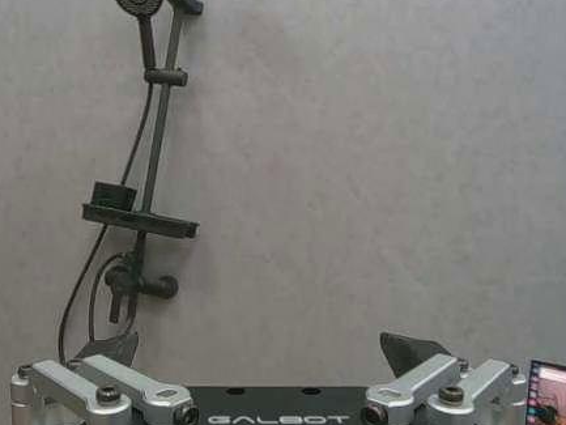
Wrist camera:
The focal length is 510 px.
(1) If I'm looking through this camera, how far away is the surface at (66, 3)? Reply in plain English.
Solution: Depth: 140 centimeters.
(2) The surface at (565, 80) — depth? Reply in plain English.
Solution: The surface at (565, 80) sits about 117 centimeters away.
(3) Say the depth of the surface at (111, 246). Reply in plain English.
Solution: The camera is 135 centimeters from the surface at (111, 246).
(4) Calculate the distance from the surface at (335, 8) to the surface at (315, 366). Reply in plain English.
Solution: I'd say 87 centimeters.
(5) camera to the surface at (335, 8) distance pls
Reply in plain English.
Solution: 126 centimeters, roughly.
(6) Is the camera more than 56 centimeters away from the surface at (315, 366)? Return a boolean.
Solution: True
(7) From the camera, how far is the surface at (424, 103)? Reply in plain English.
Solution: The camera is 122 centimeters from the surface at (424, 103).
